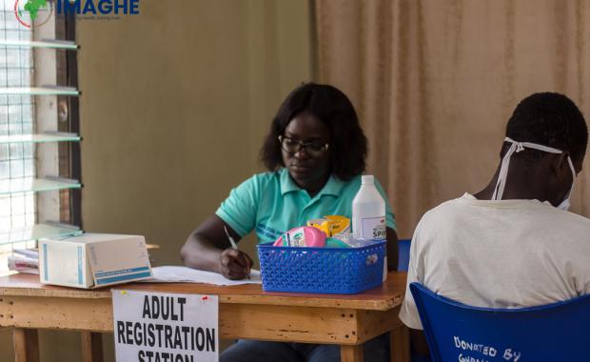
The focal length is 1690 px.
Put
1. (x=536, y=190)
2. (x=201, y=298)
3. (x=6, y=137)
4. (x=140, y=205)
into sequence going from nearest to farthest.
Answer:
(x=536, y=190) < (x=201, y=298) < (x=6, y=137) < (x=140, y=205)

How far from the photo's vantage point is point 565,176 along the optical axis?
14.4ft

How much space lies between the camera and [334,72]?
8.86m

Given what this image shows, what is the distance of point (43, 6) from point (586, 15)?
249cm

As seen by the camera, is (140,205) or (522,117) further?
(140,205)

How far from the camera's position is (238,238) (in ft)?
22.2

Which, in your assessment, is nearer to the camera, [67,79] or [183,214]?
[67,79]

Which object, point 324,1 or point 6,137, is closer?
point 6,137

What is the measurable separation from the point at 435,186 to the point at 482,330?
443 centimetres

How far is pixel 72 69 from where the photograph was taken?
663 centimetres

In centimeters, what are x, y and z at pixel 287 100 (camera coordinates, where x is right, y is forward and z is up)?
(-3, 658, 31)

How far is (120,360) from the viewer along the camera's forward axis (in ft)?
18.0

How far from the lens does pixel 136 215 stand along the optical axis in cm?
769

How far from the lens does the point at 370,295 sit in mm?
4891

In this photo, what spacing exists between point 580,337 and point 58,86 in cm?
312

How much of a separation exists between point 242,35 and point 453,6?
4.04 ft

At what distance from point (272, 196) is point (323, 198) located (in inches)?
11.7

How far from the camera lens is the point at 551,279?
405 centimetres

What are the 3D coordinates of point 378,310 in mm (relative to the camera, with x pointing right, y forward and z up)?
(237, 4797, -366)

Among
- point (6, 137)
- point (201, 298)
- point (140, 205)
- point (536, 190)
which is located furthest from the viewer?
point (140, 205)

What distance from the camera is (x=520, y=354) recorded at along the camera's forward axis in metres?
4.04

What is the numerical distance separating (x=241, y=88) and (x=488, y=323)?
493 cm

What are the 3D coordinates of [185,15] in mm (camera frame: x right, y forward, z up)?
(-530, 8133, 795)
